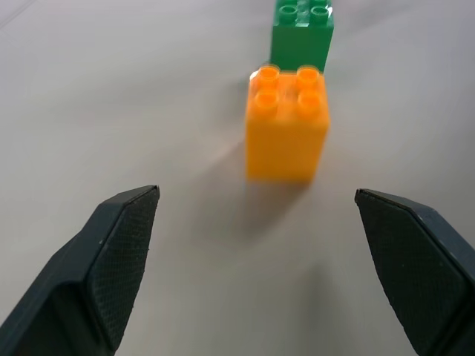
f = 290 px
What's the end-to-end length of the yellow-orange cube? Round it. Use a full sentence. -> The longest visible dimension of the yellow-orange cube is 5 centimeters.
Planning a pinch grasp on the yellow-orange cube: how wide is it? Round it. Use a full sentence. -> In reality, the yellow-orange cube is 3 centimeters wide.
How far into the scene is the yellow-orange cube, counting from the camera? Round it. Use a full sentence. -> The camera sees the yellow-orange cube at a depth of 11 centimeters.
